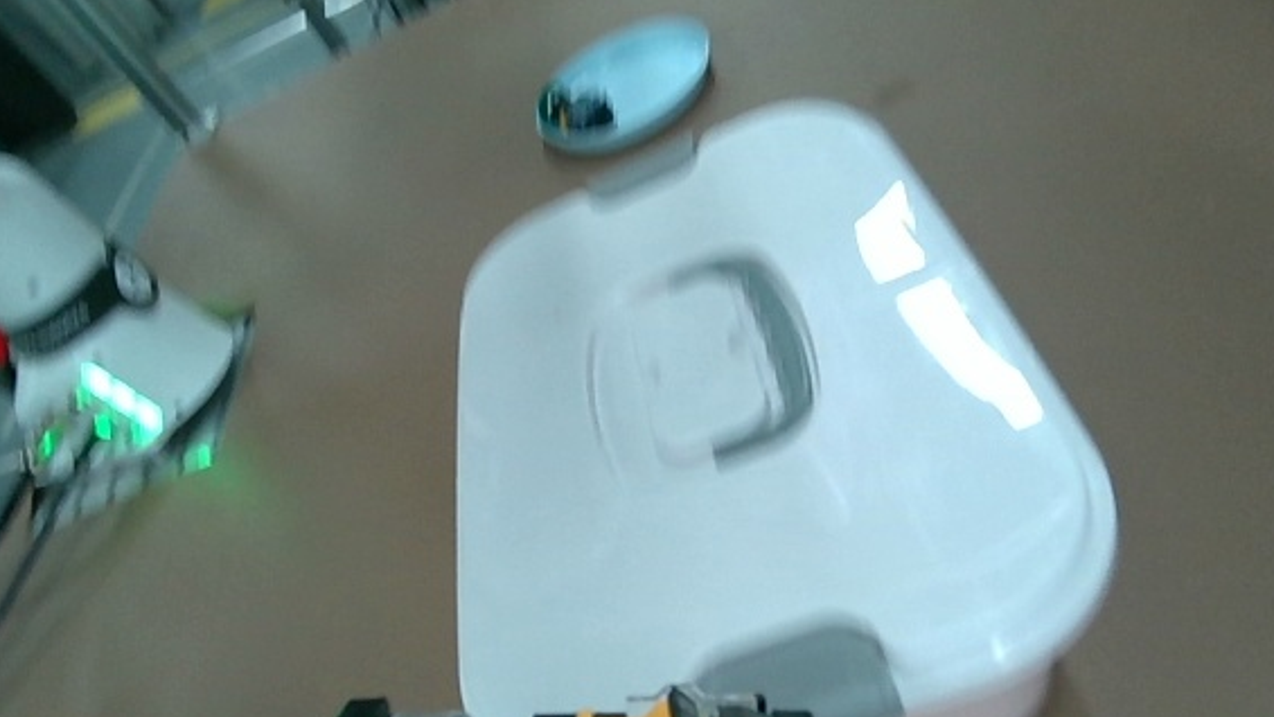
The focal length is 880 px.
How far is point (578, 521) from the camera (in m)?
0.340
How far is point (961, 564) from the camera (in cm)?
27.3
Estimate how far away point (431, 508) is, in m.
0.606
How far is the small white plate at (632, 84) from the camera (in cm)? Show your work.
Actual size ≈ 18.6 cm
Opposite edges: (540, 130), (710, 45)
Size in pixels = √((710 − 540)² + (130 − 45)²) = 190 px
Depth = focal length × actual size ÷ size in pixels = 880 × 18.6 ÷ 190 = 86.1 cm
